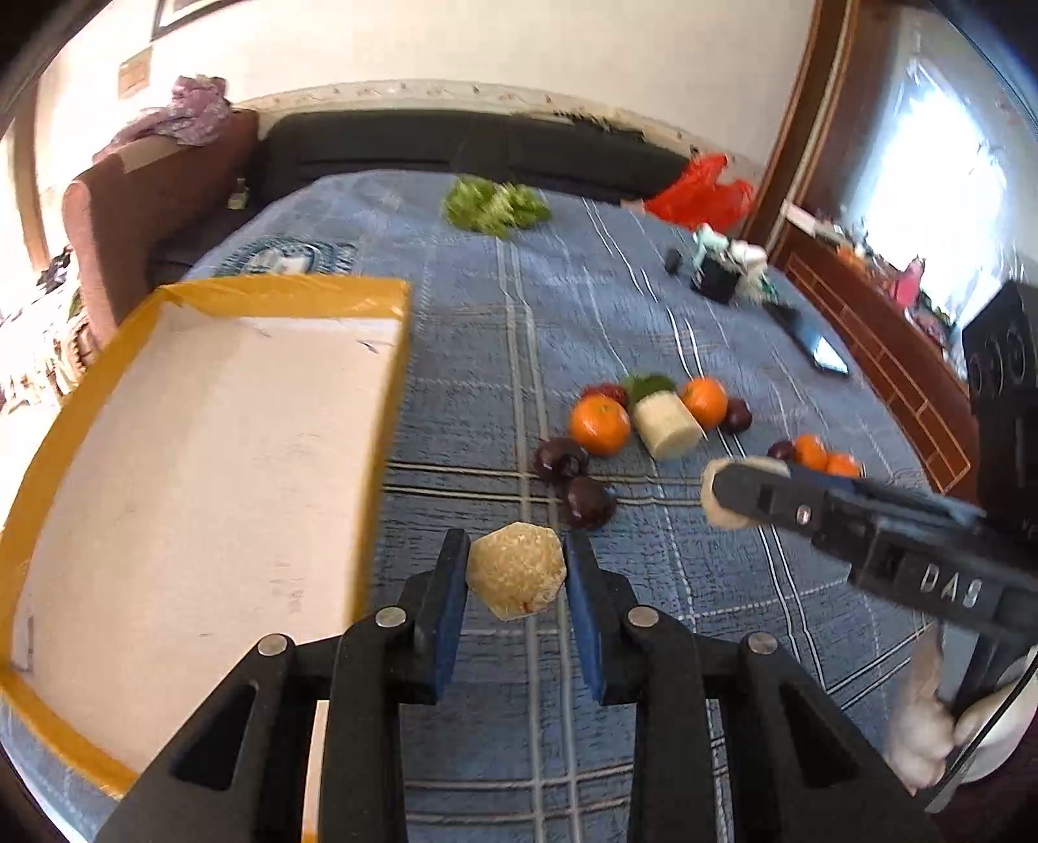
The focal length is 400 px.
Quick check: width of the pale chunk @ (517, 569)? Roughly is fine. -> 3 cm
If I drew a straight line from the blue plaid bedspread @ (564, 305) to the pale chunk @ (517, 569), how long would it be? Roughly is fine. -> 29 cm
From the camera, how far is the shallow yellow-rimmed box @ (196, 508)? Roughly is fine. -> 16 cm
